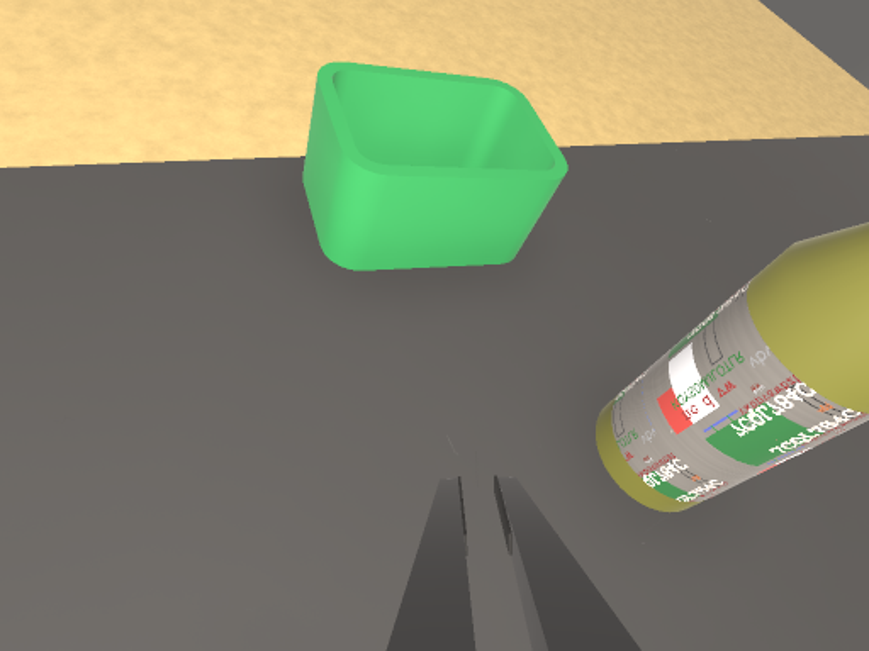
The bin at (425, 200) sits 14.8 cm from the gripper's fingertips.
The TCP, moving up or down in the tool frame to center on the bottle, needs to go 2.0 cm up.
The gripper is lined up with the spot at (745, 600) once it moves 12.6 cm right and 9.0 cm down.
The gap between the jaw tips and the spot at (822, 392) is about 11.7 cm.
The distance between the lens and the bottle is 19.3 cm.
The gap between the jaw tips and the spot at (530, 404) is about 12.1 cm.
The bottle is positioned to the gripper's right.
